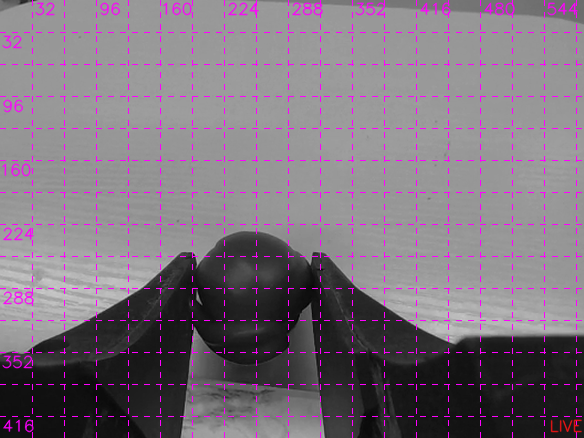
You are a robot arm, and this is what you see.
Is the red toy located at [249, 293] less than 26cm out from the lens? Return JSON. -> {"result": true}
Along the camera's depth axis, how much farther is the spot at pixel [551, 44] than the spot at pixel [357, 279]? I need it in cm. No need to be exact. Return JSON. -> {"result_cm": 4}
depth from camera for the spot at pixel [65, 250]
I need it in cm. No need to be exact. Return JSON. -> {"result_cm": 17}
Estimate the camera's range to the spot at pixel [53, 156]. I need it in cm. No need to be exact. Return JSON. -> {"result_cm": 19}
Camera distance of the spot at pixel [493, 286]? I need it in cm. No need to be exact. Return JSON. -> {"result_cm": 17}
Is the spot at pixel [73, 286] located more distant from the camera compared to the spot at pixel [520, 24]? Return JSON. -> {"result": false}
